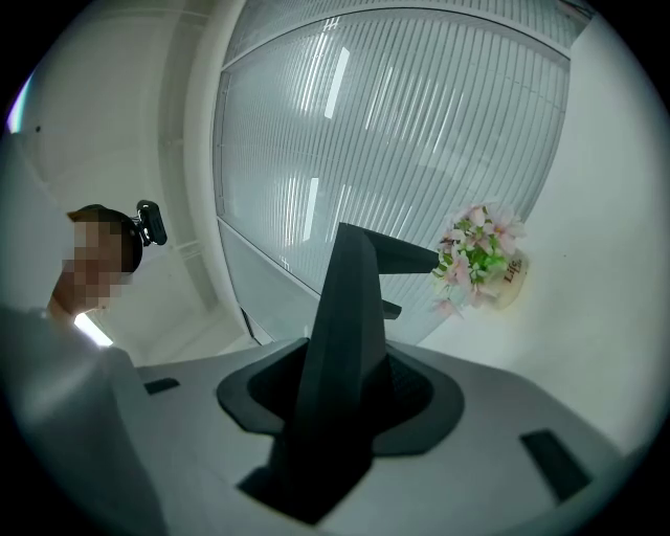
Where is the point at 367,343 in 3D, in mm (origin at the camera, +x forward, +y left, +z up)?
(85, -15, -47)

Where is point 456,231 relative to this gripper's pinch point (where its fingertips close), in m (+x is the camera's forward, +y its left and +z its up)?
(0.109, -0.186, 0.101)

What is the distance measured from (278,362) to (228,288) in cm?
193.5

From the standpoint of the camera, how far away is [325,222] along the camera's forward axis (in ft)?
1.779

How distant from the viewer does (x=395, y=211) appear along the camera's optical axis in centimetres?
40.6

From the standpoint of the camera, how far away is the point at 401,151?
33.0 centimetres

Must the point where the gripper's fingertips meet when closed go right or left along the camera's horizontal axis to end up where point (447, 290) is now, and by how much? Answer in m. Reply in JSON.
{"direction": "right", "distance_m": 0.178}

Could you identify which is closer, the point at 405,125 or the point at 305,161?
the point at 405,125

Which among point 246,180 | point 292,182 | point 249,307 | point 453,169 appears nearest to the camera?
point 453,169

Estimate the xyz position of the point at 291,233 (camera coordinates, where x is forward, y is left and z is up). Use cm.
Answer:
(65.7, 21.8, 12.3)

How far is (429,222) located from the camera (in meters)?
0.369

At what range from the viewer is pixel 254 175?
0.644 metres

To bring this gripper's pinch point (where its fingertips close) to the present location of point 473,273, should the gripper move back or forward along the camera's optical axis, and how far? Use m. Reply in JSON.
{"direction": "forward", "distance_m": 0.079}

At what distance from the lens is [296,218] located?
605 mm

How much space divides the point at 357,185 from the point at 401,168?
0.132 metres

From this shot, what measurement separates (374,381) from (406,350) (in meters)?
0.027

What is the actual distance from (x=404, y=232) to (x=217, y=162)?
1.234 m

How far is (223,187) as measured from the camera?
2.895ft

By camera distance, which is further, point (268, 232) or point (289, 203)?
point (268, 232)

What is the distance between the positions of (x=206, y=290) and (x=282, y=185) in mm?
2523

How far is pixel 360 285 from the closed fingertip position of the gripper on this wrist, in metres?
0.042

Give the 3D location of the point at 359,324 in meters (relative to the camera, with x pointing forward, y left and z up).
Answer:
(0.092, -0.010, -0.037)

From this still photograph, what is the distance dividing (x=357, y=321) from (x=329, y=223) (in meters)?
0.476

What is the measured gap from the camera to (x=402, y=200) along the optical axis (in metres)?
0.383

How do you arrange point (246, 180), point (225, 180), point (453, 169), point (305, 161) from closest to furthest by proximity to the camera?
point (453, 169), point (305, 161), point (246, 180), point (225, 180)

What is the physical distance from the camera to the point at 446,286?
0.776ft

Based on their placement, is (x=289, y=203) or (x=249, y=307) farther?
(x=249, y=307)
